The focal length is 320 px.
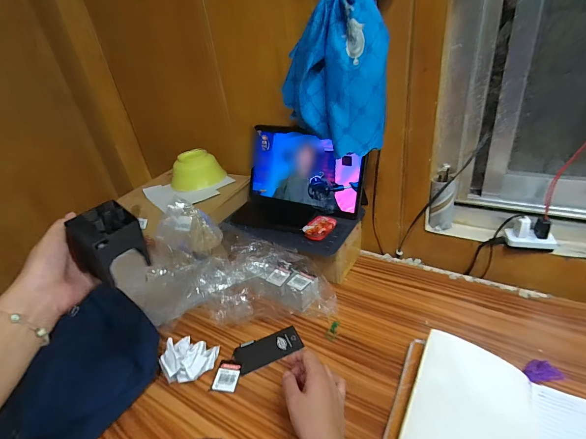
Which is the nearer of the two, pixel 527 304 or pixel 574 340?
pixel 574 340

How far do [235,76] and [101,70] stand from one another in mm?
449

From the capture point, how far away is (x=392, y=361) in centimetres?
49.3

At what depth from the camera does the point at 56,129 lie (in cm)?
92.7

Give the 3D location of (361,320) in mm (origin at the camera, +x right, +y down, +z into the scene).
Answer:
(120, 178, 567)

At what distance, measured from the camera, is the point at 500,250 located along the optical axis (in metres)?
0.596

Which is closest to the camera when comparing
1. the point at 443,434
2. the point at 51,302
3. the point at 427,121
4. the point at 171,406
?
the point at 51,302

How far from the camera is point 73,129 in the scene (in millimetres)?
963

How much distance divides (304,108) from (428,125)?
213mm

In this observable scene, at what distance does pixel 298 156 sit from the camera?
0.693 m

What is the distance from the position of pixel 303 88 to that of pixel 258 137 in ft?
0.826

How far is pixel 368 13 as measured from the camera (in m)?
0.443

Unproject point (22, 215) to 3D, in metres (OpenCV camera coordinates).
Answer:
(-0.732, -0.011, 0.877)

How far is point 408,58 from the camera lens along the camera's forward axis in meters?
0.514

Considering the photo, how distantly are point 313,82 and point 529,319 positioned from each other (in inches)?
20.14

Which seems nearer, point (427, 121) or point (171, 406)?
point (171, 406)

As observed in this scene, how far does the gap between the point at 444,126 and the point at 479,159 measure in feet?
0.328

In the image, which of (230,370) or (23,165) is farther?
(23,165)

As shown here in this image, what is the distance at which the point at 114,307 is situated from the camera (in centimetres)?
57.2

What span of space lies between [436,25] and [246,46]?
36.3 centimetres

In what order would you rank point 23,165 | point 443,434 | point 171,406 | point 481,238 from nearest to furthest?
point 443,434, point 171,406, point 481,238, point 23,165

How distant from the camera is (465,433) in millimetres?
374

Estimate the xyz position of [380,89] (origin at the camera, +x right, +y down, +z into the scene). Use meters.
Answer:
(0.128, -0.191, 0.474)
